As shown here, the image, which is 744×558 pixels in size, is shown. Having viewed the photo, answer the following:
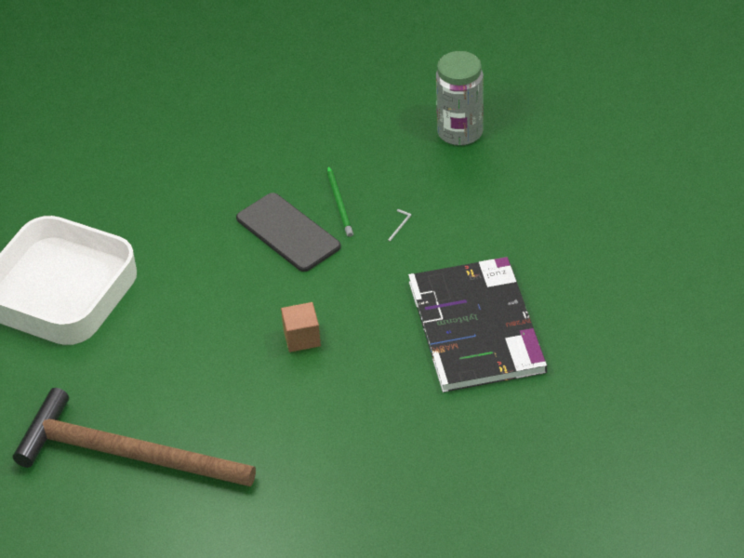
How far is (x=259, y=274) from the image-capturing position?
8.231 ft

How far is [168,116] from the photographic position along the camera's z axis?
2742 millimetres

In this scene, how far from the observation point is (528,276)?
97.81 inches

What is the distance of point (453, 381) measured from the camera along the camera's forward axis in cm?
234.3

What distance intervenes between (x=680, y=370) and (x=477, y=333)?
262 millimetres

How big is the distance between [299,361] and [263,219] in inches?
10.28

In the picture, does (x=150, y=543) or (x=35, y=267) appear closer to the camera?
(x=150, y=543)

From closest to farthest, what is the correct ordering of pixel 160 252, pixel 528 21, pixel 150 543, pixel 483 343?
1. pixel 150 543
2. pixel 483 343
3. pixel 160 252
4. pixel 528 21

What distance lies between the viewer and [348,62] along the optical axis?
110.64 inches

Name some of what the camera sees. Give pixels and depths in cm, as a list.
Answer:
- pen [339,203]: 258.6 cm
- phone [288,232]: 255.2 cm

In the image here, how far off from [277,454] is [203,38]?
0.83m

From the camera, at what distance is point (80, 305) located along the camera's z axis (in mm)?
2480

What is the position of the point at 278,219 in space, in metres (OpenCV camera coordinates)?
(-0.129, -0.082, 2.569)

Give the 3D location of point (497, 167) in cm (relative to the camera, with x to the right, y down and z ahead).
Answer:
(17.7, -15.8, 263.5)

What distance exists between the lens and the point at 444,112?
8.629 feet

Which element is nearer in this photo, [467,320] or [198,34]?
[467,320]

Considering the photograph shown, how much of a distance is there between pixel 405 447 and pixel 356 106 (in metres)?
0.65

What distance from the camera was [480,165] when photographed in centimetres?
264.0
